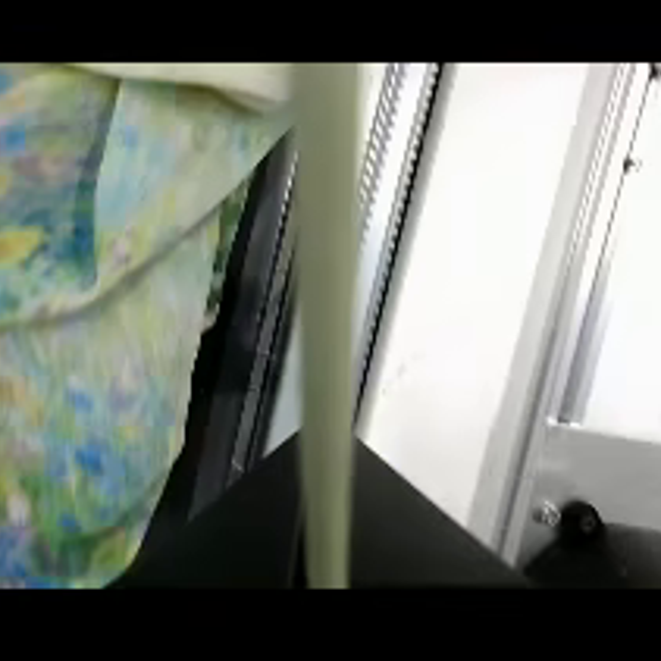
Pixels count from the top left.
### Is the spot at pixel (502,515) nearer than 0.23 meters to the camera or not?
no

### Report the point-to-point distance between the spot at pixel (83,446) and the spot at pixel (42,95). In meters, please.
0.126 meters

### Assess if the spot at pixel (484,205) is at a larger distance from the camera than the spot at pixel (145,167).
yes

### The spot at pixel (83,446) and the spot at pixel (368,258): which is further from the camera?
the spot at pixel (368,258)

